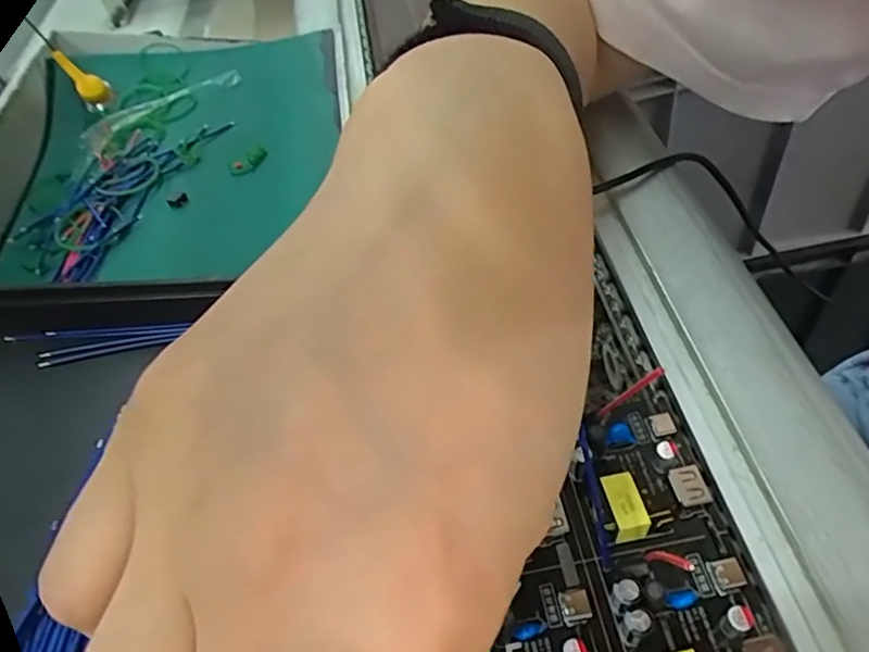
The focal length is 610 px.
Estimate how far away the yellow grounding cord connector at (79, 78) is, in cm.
38.4
